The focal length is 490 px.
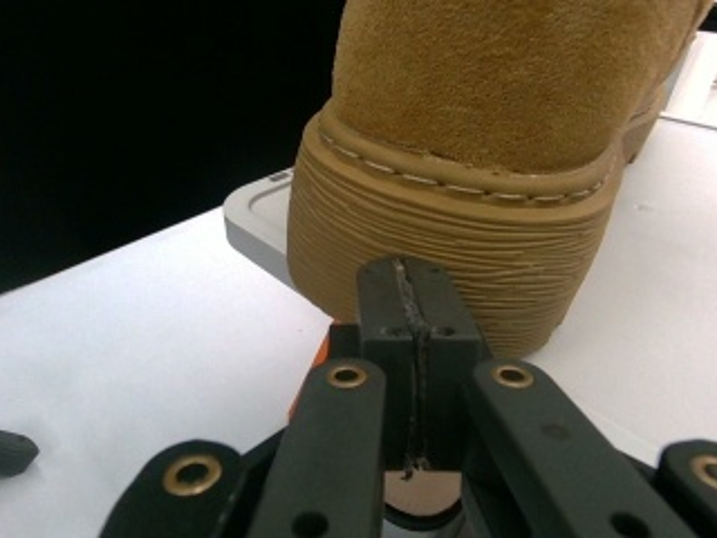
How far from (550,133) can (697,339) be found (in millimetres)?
82

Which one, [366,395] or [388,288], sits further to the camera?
[388,288]

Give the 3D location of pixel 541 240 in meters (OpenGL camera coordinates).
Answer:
(0.036, 0.006, -0.097)

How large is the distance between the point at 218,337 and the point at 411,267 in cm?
29.9

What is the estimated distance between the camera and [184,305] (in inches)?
15.65

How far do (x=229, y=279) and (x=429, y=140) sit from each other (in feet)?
1.165

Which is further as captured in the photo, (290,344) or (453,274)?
(290,344)

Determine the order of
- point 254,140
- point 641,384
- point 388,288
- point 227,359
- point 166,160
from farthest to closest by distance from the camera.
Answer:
point 254,140, point 166,160, point 227,359, point 641,384, point 388,288

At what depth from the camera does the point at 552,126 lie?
3.59 inches

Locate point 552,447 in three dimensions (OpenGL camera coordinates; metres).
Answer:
(0.022, -0.021, -0.056)

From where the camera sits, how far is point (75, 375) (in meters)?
0.336

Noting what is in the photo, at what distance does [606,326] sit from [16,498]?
1.011ft

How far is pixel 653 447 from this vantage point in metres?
0.086

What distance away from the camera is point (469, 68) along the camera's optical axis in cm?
9.0

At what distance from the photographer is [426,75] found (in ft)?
0.307

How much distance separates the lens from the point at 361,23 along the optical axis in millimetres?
100

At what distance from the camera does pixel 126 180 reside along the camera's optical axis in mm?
1047
